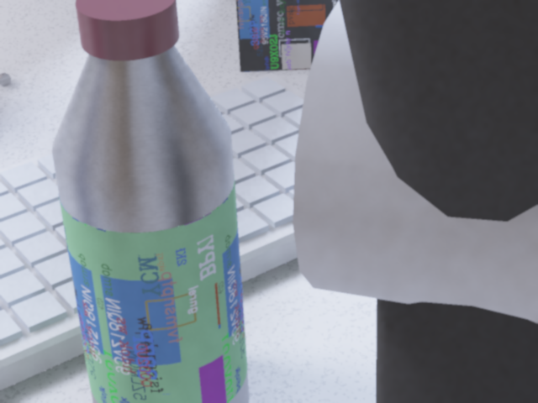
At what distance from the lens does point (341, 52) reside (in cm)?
26.8

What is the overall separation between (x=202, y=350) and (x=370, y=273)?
0.144 metres

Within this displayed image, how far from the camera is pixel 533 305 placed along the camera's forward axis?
0.267m

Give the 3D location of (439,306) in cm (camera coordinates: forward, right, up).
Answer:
(28.3, 3.9, -2.4)

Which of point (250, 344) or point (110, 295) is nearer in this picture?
point (110, 295)

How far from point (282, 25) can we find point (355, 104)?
1.310 ft

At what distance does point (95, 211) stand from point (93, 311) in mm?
43

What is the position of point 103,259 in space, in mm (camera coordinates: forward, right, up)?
(385, -52, -18)

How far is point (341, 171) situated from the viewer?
0.862 ft

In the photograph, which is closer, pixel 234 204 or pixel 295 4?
pixel 234 204

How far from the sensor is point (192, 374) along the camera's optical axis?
0.411 m

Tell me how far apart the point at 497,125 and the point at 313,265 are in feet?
0.232

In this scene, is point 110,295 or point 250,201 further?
point 250,201

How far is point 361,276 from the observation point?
0.909 feet

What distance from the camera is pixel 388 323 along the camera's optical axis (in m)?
0.301

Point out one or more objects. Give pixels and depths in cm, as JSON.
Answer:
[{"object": "bottle", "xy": [150, 215], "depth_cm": 37.3}]

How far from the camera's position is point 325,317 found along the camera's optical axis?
48.9 centimetres

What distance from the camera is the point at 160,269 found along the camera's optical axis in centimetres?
38.4
